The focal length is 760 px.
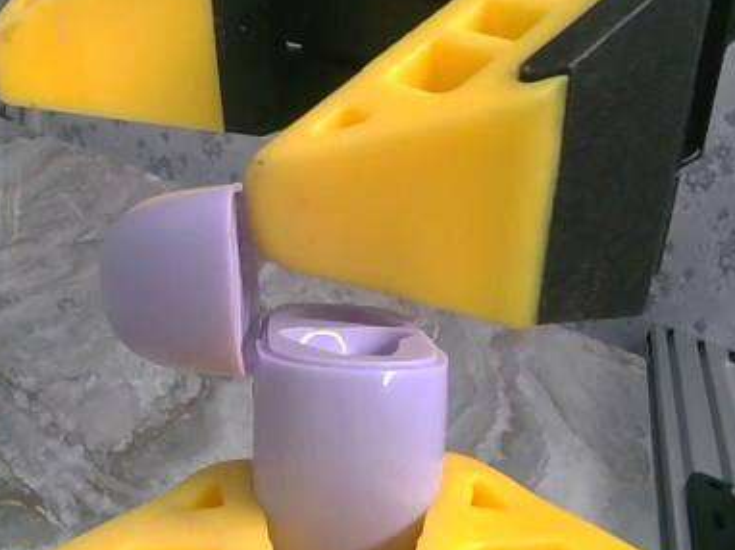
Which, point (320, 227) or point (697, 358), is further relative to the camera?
point (697, 358)

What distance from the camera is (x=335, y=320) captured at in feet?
0.279

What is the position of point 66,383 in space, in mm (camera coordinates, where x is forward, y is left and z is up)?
(476, 193, -70)

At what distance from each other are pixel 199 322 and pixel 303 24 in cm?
11.4

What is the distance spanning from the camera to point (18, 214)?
0.620m

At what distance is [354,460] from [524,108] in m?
0.041

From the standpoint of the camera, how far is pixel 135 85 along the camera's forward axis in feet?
0.542

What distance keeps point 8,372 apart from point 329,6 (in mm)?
396

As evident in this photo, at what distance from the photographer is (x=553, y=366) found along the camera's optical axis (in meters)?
0.641

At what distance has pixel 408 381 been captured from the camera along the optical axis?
74 mm

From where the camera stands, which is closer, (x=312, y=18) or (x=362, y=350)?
(x=362, y=350)

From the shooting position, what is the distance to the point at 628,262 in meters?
0.103

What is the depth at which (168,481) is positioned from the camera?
1.434 feet

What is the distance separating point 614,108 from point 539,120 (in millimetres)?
12

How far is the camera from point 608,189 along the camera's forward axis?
0.094 m

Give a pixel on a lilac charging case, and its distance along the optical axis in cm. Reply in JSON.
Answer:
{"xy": [349, 433], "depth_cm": 7.3}

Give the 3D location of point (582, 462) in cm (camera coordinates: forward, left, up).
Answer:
(54.8, -15.0, -13.1)

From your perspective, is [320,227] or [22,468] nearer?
[320,227]
